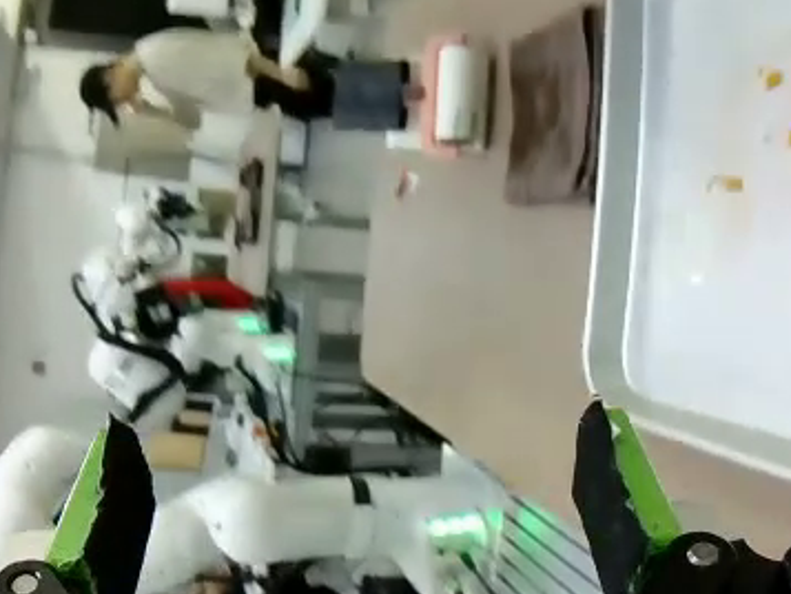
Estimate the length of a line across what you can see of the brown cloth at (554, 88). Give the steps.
Real size ≈ 16.8 cm
Edge pixels: (552, 203), (556, 21)
Size in the image = √((556 - 552)² + (203 - 21)²) = 182 px
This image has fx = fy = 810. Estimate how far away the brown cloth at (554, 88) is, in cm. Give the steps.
Distance from the camera = focal length × real size / size in the image = 810 × 16.8 / 182 = 74.8 cm
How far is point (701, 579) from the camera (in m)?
0.084
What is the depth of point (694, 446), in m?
0.473
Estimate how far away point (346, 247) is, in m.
4.108
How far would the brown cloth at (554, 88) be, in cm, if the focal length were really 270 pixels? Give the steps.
Distance from the camera = focal length × real size / size in the image = 270 × 16.8 / 182 = 24.9 cm
